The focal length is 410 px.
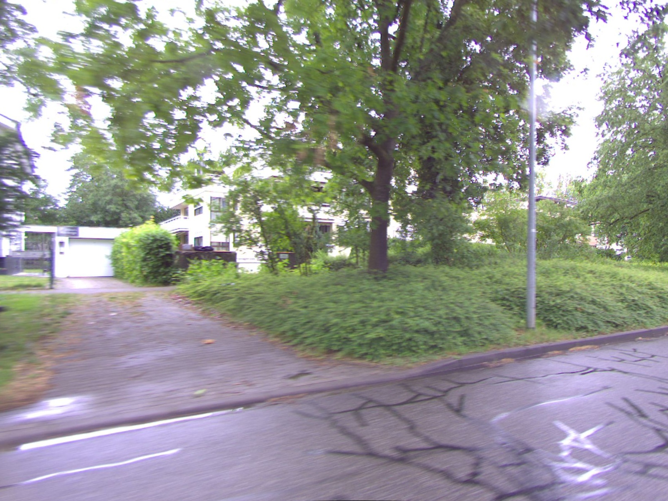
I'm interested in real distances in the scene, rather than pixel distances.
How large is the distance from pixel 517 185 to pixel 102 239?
22.4 meters

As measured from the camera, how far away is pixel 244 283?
11193 mm

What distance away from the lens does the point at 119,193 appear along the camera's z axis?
46.4 m

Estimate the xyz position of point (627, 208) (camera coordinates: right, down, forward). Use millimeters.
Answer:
(13709, -1898, 18351)

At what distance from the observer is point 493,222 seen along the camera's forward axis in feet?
74.8

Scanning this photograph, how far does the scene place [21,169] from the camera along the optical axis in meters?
9.32

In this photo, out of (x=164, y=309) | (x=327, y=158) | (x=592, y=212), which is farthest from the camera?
(x=592, y=212)

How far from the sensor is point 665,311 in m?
10.2

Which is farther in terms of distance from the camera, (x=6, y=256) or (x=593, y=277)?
(x=6, y=256)

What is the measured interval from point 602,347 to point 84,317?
36.2ft

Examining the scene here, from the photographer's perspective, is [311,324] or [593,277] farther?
[593,277]

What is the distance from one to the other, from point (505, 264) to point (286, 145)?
29.7 ft

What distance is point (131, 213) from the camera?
45.7m

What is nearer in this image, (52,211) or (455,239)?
(455,239)

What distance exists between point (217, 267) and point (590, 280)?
11972 mm

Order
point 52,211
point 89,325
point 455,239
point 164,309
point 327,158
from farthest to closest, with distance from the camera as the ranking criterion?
point 52,211
point 455,239
point 164,309
point 89,325
point 327,158

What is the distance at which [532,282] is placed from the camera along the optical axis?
959 cm

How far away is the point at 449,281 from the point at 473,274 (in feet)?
6.01

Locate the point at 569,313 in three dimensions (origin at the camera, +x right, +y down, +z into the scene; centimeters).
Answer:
(504, 130, 848)

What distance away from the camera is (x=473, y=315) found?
7.14 m

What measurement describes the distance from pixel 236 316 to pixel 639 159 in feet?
75.6

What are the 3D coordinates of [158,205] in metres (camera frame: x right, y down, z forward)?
(-21.66, -5.37, 52.61)

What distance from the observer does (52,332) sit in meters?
7.82
